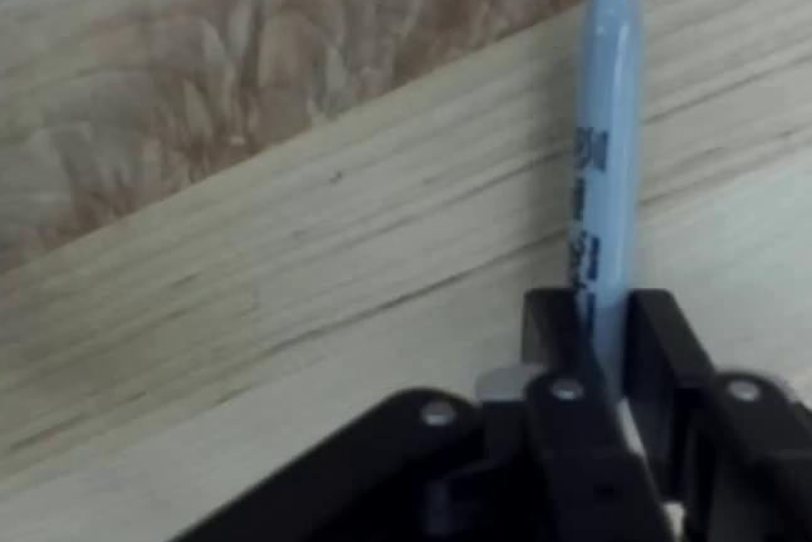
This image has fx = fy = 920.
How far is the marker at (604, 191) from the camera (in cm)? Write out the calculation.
Real size: about 1.2 cm
Endpoints: (570, 190), (637, 193)
Apparent size = sqrt((637 - 570)^2 + (193 - 190)^2) = 67 px
Distance from the camera = focal length * real size / apparent size = 920 * 1.2 / 67 = 16.5 cm
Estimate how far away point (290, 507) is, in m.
0.10
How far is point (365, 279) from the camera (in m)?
0.18
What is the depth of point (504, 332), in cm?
18.6
